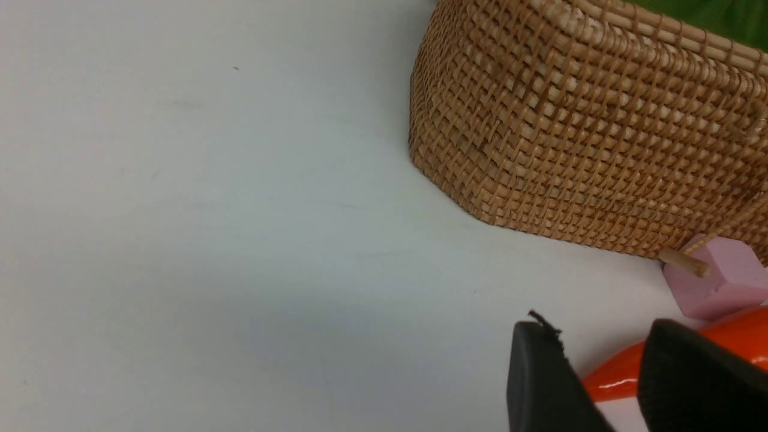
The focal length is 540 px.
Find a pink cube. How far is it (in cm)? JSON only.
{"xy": [732, 290], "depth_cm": 28.9}
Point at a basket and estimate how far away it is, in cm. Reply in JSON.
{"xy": [588, 137], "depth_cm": 26.7}
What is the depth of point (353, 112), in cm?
35.0
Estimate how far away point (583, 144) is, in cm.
27.0
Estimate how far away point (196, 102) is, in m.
0.310
